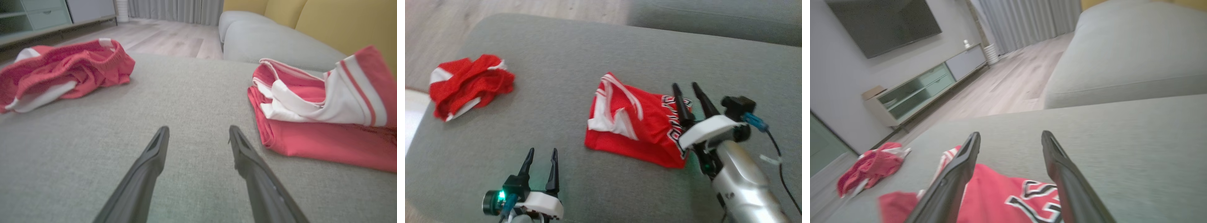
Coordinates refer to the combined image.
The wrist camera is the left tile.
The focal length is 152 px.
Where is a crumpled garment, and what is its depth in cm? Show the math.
Position in the image: (62, 71)
Opposite edges: (56, 47), (70, 98)
Span in pixels = sqrt((70 - 56)**2 + (98 - 47)**2) = 53 px
True span ~ 7.5 cm
Depth = focal length * true span / span in pixels = 152 * 7.5 / 53 = 21.5 cm
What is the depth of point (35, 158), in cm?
14.6
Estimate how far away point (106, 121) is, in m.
0.187
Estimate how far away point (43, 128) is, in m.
0.175
